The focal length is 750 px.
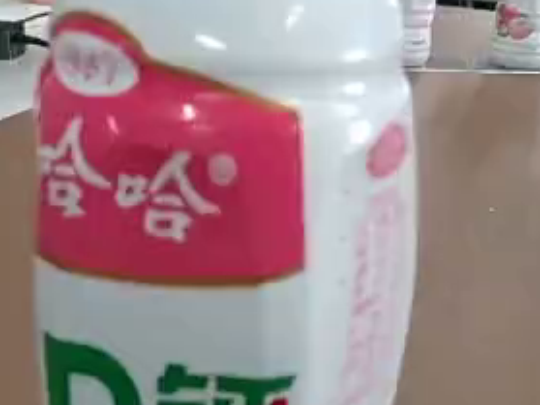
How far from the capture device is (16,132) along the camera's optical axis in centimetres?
57.2

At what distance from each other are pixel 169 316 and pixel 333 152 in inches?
1.03

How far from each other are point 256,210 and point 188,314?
14mm

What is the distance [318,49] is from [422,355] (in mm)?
256

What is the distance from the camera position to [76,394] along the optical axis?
0.092 metres

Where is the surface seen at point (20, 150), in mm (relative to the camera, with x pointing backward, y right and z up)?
(-535, -177, 36)

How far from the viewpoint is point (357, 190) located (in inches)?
3.45

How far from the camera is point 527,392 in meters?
0.297

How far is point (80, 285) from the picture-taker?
87mm

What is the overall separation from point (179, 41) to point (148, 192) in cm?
1.6

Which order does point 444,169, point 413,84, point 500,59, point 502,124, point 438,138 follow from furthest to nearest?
point 500,59 > point 413,84 > point 502,124 > point 438,138 > point 444,169

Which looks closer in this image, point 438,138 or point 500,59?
point 438,138

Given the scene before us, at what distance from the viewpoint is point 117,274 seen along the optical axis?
8.4cm

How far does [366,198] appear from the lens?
3.53 inches

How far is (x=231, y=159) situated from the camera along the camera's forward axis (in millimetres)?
79

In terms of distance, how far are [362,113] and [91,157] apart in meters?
0.031

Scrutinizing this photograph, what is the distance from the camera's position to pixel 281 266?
8.3 centimetres

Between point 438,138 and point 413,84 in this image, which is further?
point 413,84

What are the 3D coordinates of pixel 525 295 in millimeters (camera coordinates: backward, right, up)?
(-373, 127, -47)

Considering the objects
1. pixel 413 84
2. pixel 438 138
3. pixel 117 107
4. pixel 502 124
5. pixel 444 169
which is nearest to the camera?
pixel 117 107

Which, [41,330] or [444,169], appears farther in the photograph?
[444,169]

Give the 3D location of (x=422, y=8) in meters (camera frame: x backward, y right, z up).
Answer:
(-0.823, 0.162, 0.204)
